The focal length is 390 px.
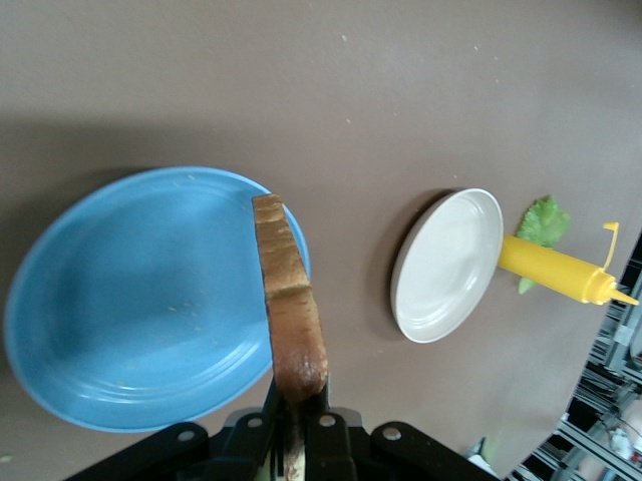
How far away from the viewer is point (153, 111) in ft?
0.789

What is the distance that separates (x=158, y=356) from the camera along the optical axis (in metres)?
0.290

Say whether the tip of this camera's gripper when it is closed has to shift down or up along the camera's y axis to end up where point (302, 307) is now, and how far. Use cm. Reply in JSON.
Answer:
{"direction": "up", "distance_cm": 4.0}

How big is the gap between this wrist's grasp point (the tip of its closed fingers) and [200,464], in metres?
0.063

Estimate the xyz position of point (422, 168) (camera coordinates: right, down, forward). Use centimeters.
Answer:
(10.5, -8.1, 41.3)

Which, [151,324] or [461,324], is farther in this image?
[461,324]

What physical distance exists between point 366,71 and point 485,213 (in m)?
0.257

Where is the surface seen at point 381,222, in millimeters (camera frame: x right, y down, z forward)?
(59, -23, 404)

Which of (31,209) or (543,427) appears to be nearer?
(31,209)

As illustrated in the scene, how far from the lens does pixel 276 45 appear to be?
0.894 ft

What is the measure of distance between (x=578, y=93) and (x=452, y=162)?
0.287m

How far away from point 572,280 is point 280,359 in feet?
1.590

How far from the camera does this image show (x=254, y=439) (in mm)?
108

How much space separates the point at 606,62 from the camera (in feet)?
1.914

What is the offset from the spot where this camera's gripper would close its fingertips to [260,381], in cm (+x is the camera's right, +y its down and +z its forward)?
(-5.1, 6.8, 20.7)

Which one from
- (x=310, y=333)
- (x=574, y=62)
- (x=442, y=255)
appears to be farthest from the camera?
(x=574, y=62)

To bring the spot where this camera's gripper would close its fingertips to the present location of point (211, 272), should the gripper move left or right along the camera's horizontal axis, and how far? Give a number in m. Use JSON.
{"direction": "left", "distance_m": 0.076}

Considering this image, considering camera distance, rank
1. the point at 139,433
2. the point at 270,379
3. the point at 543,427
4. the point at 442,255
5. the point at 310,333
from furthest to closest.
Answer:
the point at 543,427
the point at 442,255
the point at 270,379
the point at 139,433
the point at 310,333

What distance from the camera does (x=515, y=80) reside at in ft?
1.507

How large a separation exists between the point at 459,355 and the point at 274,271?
0.560 meters

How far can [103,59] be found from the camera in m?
0.217

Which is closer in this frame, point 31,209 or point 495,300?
point 31,209

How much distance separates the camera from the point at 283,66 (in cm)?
28.1

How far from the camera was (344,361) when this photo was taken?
0.447 metres

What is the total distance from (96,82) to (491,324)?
2.128 feet

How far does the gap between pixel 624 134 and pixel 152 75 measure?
0.848 metres

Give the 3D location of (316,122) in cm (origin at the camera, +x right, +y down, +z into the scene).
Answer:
(-0.6, -9.9, 31.4)
